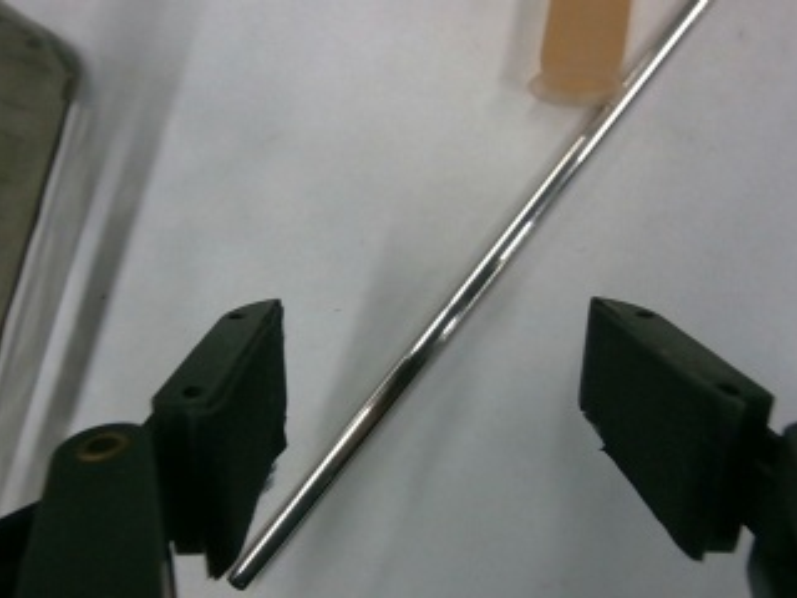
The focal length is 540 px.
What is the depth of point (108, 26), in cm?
14.0
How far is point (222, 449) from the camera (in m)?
0.068
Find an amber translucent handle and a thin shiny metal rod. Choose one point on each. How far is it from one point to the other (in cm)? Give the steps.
Amber translucent handle: pixel (586, 31), depth ≈ 12.4 cm
Thin shiny metal rod: pixel (414, 362), depth ≈ 13.9 cm
Gap across the image ≈ 8.7 cm
Depth gap = 13.9 − 12.4 = 1.5 cm
Distance = √(gap across the image² + depth gap²) = √(8.7² + 1.5²) = 8.8 cm
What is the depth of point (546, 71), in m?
0.128
